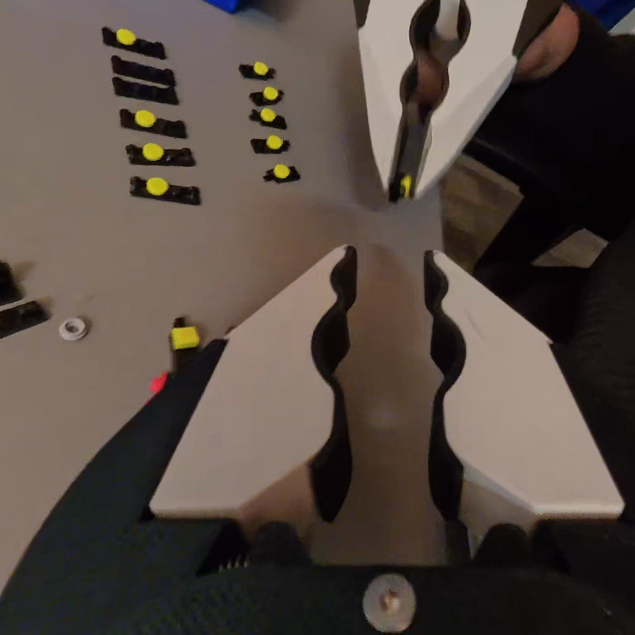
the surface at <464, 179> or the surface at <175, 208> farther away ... The surface at <464, 179>
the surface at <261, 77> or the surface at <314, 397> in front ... The surface at <314, 397>
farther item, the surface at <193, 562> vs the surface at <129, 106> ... The surface at <129, 106>
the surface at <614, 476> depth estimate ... 2.4 in
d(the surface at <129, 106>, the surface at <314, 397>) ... 8.4 in
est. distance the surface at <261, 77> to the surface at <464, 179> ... 60.4 in
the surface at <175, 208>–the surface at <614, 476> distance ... 8.1 in
